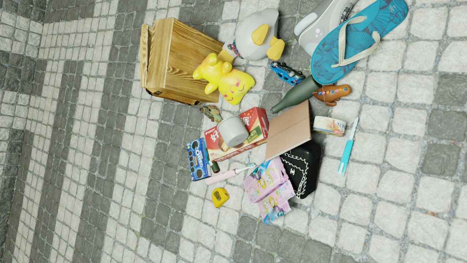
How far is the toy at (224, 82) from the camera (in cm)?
113.9
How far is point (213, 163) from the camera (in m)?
1.210
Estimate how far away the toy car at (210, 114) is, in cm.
122.8
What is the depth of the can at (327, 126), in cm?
92.7
